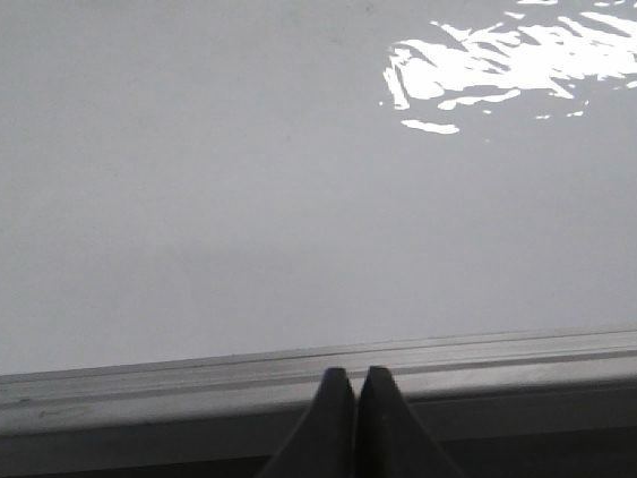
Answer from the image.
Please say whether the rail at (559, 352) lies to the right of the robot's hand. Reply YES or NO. YES
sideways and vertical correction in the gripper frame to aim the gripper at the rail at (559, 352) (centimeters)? right: 7.1 cm and down: 2.8 cm
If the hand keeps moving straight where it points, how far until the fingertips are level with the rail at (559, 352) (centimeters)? 6.8 cm
